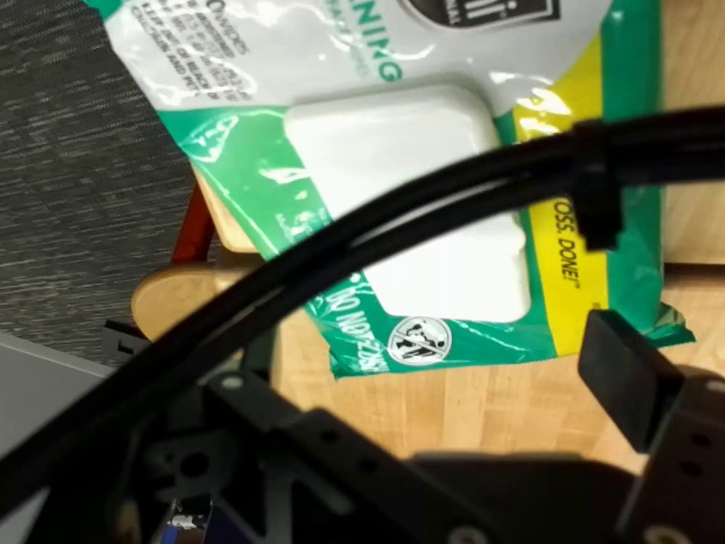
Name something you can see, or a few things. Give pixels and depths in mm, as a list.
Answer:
- packet [294,189]: 194 mm

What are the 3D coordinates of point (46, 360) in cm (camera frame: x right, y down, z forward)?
(-122.8, 34.2, 209.0)

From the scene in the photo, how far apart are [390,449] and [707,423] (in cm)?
37.9

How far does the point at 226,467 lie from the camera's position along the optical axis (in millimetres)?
114

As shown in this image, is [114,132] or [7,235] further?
[7,235]

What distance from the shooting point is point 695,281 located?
27.1cm

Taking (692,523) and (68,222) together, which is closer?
(692,523)

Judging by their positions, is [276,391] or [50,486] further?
[276,391]

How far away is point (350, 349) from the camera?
0.270m

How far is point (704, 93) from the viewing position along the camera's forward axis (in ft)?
0.640

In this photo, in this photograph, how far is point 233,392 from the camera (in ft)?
0.365

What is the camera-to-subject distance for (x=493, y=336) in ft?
0.817

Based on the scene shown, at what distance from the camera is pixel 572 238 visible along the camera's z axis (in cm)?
18.5

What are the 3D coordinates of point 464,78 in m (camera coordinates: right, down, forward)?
(0.027, -0.050, 0.146)

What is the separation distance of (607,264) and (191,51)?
15.0 centimetres

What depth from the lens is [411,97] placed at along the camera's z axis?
0.491 feet

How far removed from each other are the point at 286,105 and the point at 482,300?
0.102 m

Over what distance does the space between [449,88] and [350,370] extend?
0.167m
